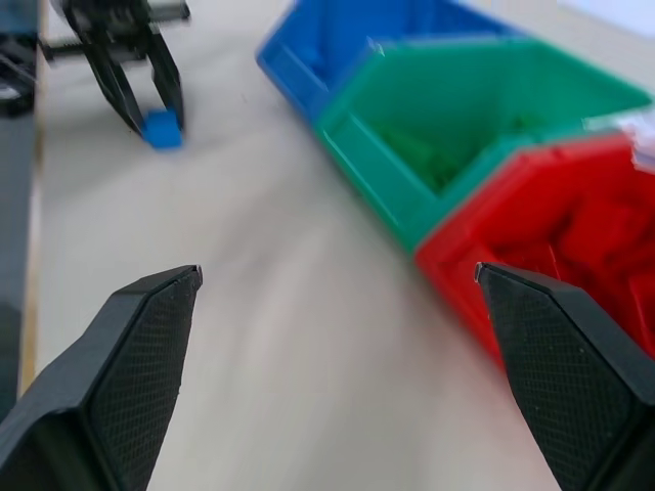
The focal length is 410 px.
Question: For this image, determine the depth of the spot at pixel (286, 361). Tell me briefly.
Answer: The spot at pixel (286, 361) sits 0.185 m from the camera.

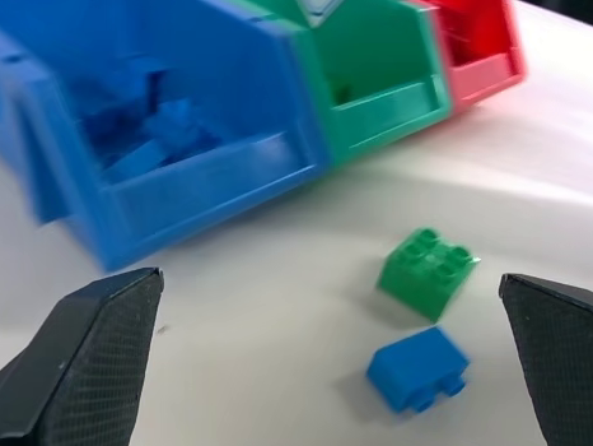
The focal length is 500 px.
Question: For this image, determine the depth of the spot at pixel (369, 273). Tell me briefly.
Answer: The spot at pixel (369, 273) sits 0.231 m from the camera.

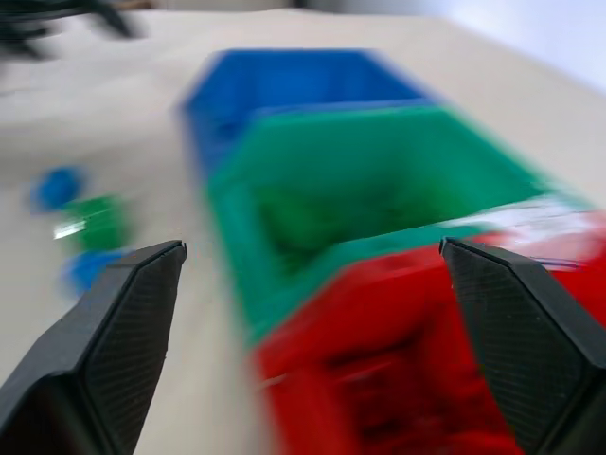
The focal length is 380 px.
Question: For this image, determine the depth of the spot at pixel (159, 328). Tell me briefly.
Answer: The spot at pixel (159, 328) sits 0.080 m from the camera.

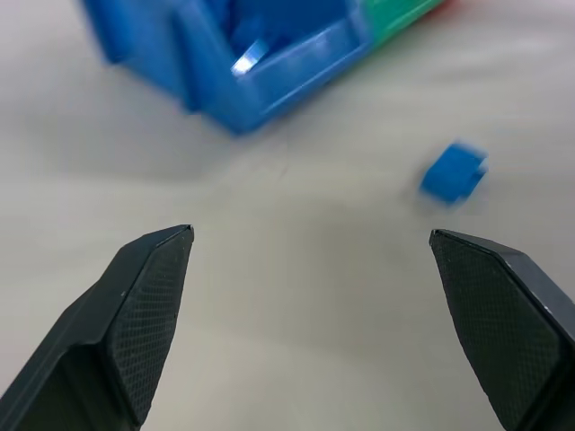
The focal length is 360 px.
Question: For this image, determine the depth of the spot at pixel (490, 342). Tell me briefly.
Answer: The spot at pixel (490, 342) sits 0.073 m from the camera.

